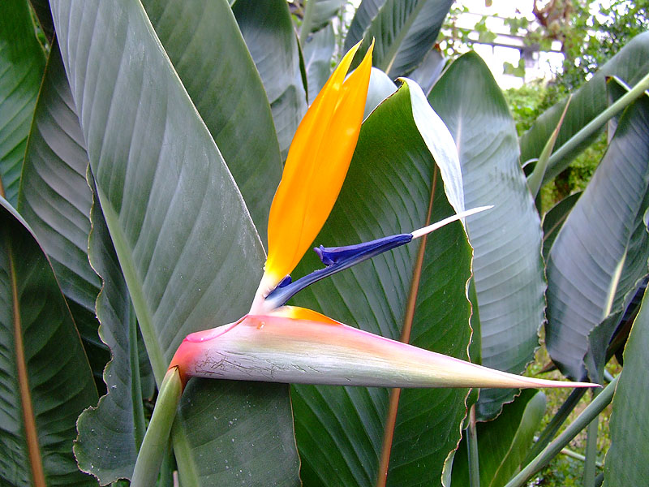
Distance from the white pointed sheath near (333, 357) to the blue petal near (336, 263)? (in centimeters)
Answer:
Roughly 4.4 cm
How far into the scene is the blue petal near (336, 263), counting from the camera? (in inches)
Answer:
Roughly 13.6 in
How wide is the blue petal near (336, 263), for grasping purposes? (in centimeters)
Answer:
Roughly 1.1 cm
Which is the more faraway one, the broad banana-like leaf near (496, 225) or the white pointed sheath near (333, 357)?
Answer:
The broad banana-like leaf
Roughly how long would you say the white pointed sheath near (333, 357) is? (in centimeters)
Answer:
Roughly 16.1 cm
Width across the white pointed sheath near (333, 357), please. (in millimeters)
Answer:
Roughly 25 mm
